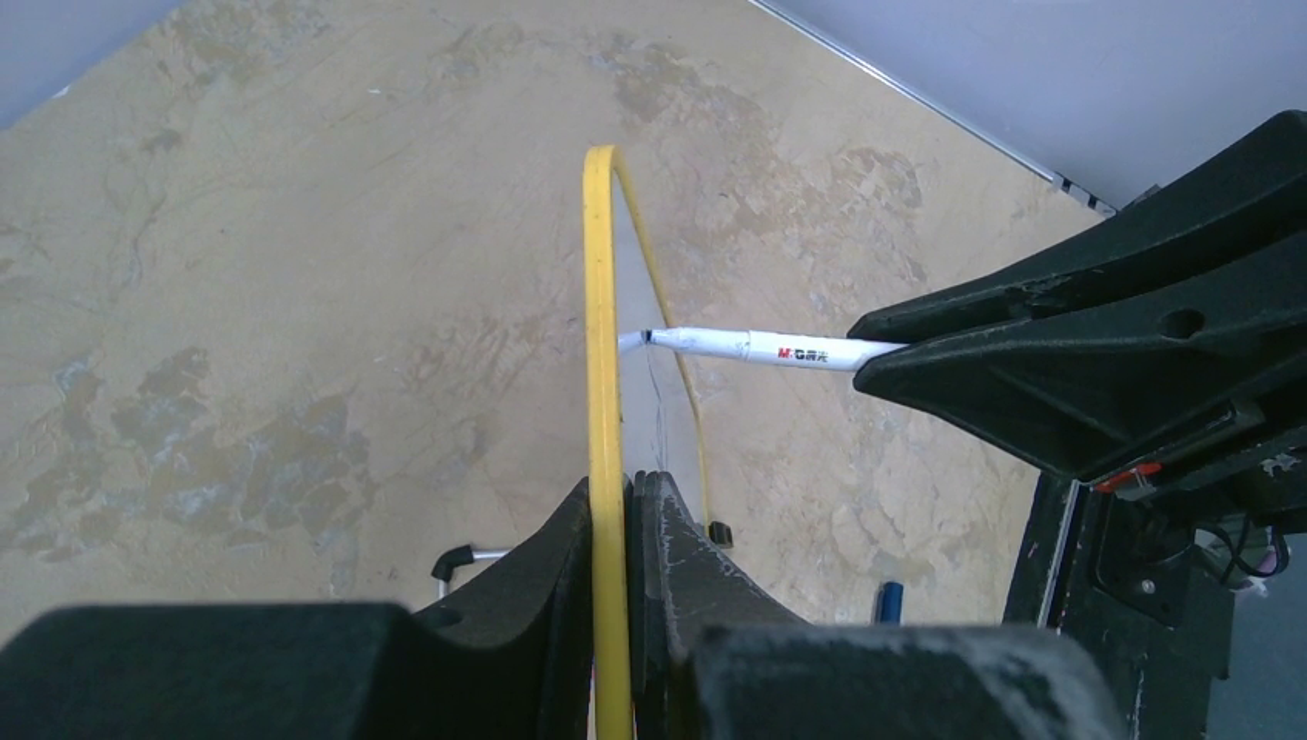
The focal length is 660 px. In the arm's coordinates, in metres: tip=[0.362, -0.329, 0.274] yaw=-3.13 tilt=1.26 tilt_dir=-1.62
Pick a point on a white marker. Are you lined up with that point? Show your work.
White marker: at (765, 347)
Going straight down, the gripper lands at: (628, 484)
Offset right in the picture ≈ 0.048 m
Offset up in the picture ≈ 0.055 m
Picture right, in the arm's axes = (cos(yaw), sin(yaw)) = (cos(-3.13), sin(-3.13)) = (-1.000, -0.012)
Picture up, in the arm's axes = (-sin(yaw), cos(yaw)) = (0.012, -1.000)
Move = offset right * picture right + offset up * picture up = 0.048 * (-1.000, -0.012) + 0.055 * (0.012, -1.000) = (-0.047, -0.056) m
New position = tip + move = (0.362, -0.329) + (-0.047, -0.056) = (0.315, -0.385) m
Distance to move = sqrt((-0.047)^2 + (-0.056)^2) = 0.073 m
Lined up (within 0.02 m)? 0.073 >= 0.02, so no
